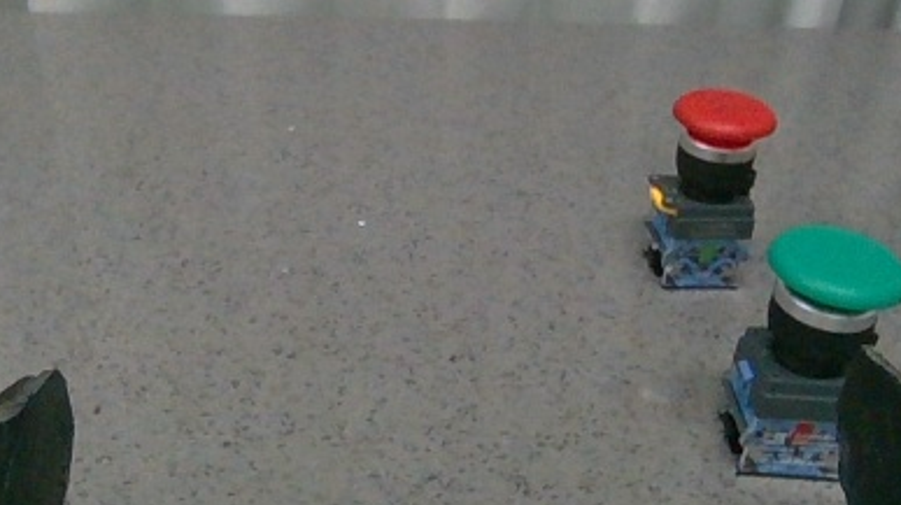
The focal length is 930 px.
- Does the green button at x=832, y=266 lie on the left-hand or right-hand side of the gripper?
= right
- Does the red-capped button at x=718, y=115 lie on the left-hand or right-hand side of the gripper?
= right
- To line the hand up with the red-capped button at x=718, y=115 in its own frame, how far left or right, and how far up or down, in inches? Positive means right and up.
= (5.2, -3.2)
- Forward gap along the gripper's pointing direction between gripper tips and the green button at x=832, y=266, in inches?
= 5.5
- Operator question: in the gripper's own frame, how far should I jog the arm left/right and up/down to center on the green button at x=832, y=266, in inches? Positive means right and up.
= (5.0, -3.1)
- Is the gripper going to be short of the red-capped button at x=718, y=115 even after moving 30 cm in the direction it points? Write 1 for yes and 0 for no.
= 0
